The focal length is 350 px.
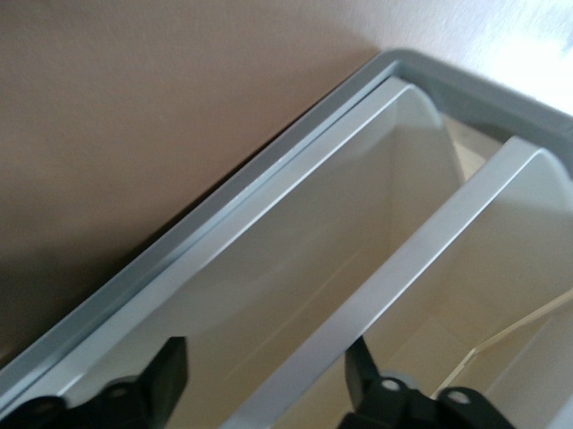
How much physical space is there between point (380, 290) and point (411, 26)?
0.139m

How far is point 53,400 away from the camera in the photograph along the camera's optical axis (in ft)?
0.341

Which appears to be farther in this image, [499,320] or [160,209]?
[499,320]

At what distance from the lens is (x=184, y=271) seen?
0.467ft

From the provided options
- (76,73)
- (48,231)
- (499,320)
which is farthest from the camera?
(499,320)

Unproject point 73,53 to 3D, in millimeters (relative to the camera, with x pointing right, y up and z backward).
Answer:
(-58, 45, -93)

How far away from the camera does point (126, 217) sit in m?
0.139

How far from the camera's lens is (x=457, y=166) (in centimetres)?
18.3

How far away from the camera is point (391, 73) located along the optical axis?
0.547 feet

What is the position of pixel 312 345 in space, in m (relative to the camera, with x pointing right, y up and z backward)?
(0.008, -0.045, -0.123)

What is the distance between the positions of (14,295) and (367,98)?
16.5 cm

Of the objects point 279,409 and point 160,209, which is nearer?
point 279,409

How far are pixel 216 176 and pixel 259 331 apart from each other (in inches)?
4.91

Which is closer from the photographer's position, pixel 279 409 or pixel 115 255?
pixel 279 409

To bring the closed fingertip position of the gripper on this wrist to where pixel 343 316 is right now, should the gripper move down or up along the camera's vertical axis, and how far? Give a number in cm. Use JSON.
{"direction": "up", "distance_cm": 2.7}

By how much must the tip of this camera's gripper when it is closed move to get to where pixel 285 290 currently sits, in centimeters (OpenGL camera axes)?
(0.8, 1.6, -5.7)

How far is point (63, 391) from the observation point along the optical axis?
0.131 metres

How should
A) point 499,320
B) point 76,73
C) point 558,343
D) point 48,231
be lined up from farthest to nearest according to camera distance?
point 499,320 → point 558,343 → point 48,231 → point 76,73

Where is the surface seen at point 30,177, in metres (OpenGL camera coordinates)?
(-0.080, 0.013, -0.106)

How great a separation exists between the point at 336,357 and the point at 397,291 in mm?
32

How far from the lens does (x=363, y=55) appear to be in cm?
16.9

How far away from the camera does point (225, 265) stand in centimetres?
15.7

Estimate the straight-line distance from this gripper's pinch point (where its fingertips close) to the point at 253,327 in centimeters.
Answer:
6.3

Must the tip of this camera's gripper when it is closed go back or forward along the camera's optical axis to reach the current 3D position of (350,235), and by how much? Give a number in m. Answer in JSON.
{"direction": "forward", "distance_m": 0.067}

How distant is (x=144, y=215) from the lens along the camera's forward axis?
0.144 meters

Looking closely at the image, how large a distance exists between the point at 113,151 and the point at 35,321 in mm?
80

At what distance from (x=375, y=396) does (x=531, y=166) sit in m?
0.120
